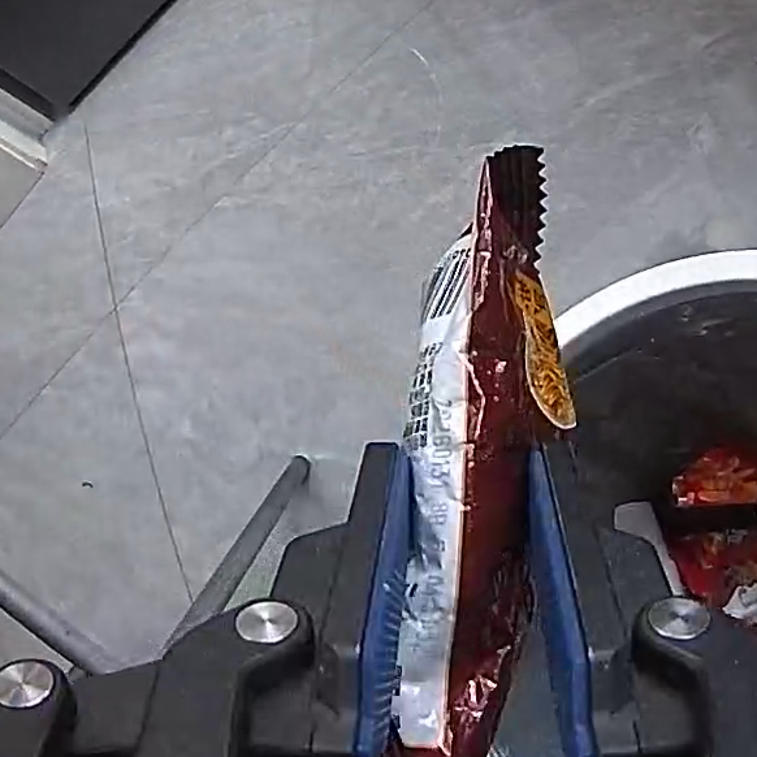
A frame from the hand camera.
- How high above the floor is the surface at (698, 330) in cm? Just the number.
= 24.5
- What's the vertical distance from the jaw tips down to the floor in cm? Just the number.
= 43.3
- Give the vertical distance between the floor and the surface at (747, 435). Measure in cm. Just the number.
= 15.5
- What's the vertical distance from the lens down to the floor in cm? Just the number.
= 54.7
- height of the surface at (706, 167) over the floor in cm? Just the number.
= 0.0
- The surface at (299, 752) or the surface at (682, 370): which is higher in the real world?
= surface at (299, 752)
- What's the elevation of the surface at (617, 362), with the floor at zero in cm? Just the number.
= 24.5
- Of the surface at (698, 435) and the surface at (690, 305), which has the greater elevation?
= surface at (690, 305)
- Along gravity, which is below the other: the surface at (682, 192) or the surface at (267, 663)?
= surface at (682, 192)
